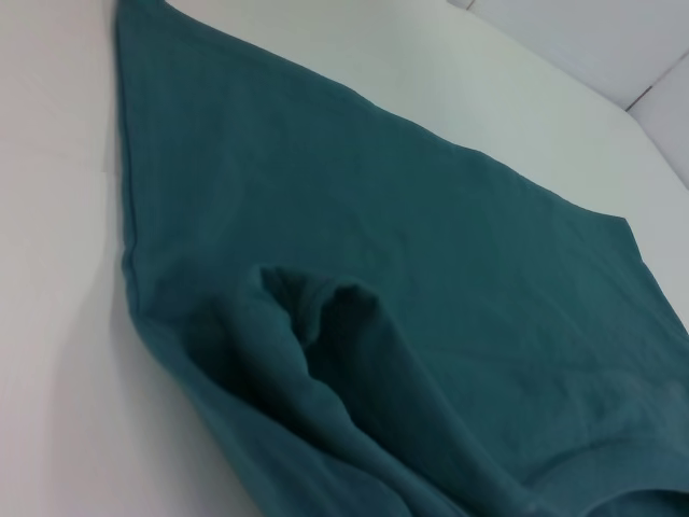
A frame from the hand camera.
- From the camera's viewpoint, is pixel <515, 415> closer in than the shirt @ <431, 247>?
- yes
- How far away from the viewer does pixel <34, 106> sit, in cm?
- 30.4 centimeters
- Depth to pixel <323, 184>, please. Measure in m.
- 0.402 meters
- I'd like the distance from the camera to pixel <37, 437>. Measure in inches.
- 8.2 inches
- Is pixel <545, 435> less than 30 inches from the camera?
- yes
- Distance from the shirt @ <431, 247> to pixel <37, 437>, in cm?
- 27.9 centimeters
